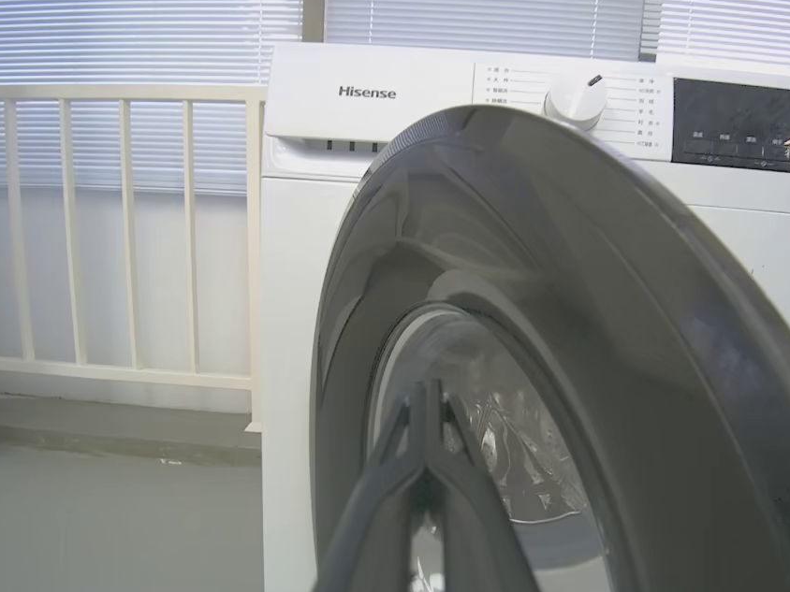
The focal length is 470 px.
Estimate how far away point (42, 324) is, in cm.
122.3
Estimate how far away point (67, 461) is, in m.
1.152
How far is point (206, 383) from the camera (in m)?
1.198
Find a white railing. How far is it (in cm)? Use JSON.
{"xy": [183, 96], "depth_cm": 106.2}
